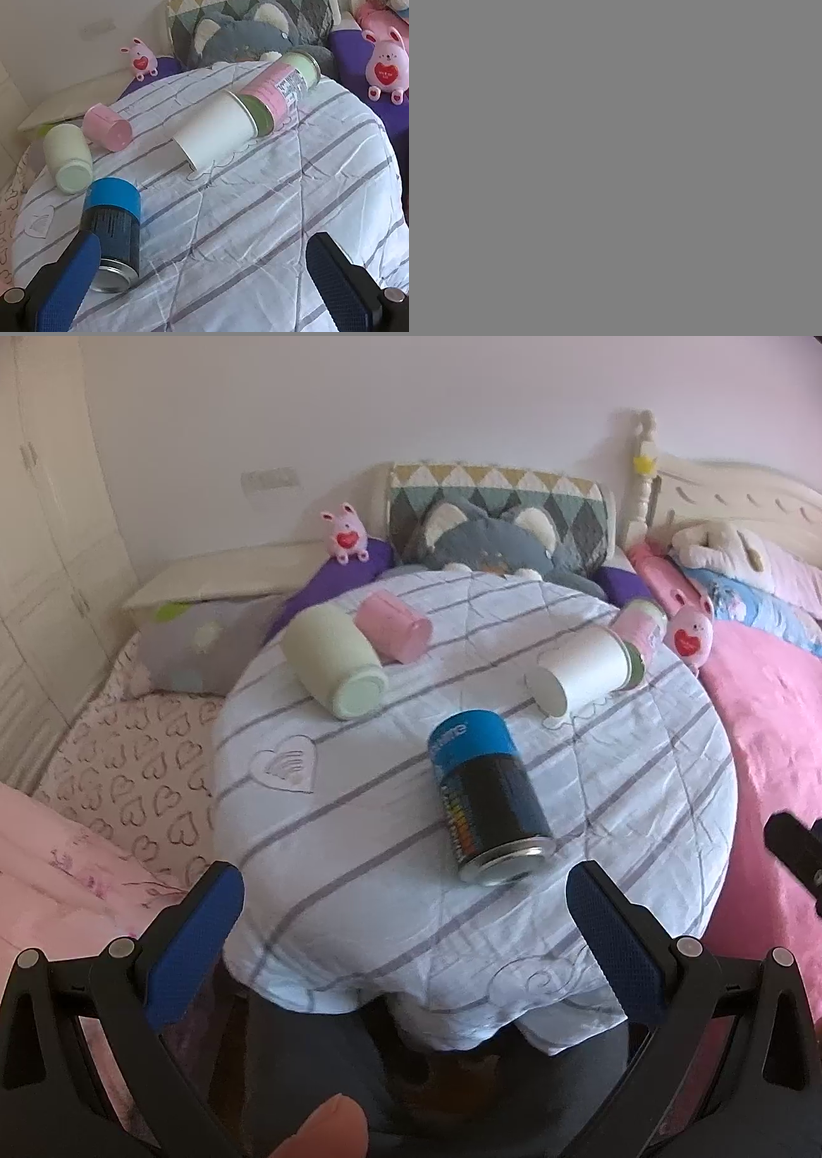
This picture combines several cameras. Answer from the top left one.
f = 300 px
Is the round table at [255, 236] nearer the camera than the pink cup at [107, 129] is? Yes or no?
Yes
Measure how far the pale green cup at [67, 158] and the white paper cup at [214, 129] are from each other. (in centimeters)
~21.3 centimetres
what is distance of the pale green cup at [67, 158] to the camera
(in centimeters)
It's roughly 38.6 centimetres from the lens.
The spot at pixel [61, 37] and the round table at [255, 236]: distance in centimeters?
I get 174.3 centimetres.
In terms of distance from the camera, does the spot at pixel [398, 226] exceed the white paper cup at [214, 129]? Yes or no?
No
